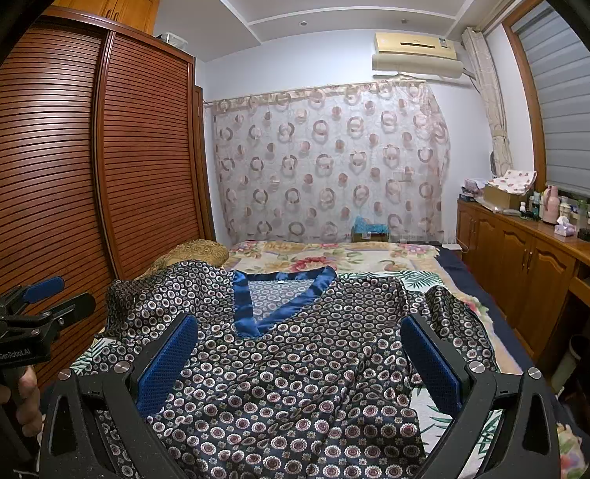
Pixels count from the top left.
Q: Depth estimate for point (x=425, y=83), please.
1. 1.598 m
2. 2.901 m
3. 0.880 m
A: 1. 1.598 m
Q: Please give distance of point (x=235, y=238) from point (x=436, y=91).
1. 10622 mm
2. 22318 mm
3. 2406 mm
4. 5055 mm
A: 3. 2406 mm
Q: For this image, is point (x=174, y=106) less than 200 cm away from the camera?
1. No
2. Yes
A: 2. Yes
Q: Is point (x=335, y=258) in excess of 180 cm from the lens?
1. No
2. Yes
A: 1. No
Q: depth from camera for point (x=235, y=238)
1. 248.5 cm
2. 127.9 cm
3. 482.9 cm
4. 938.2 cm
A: 1. 248.5 cm
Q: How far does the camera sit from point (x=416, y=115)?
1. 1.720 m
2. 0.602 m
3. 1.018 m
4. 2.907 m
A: 1. 1.720 m
